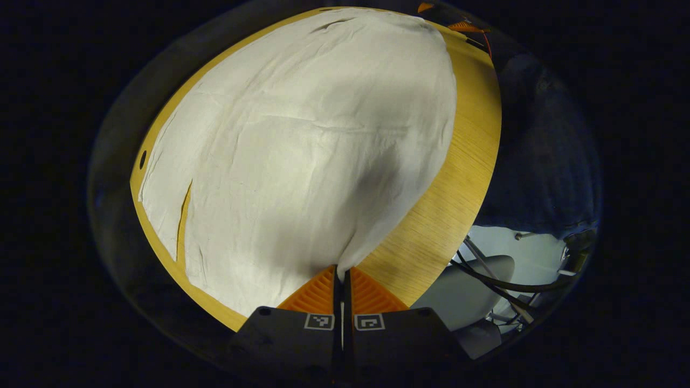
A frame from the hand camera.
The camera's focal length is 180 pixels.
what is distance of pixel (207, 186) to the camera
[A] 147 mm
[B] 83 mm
[A] 147 mm
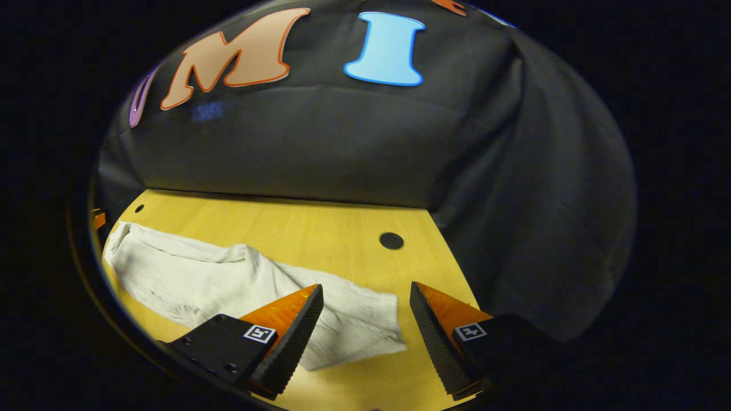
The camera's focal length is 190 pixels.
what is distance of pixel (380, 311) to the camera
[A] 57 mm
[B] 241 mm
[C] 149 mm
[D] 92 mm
[B] 241 mm
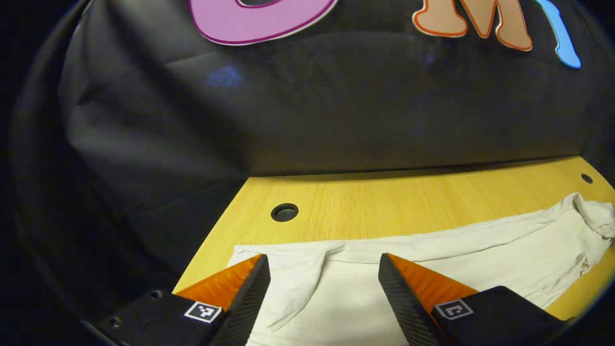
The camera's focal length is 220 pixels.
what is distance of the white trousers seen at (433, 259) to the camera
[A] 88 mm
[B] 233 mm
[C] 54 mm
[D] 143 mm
[B] 233 mm
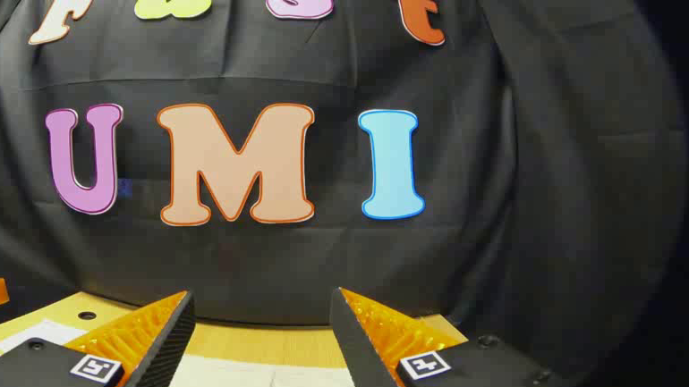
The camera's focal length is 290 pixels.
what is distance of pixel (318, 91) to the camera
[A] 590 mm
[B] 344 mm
[A] 590 mm
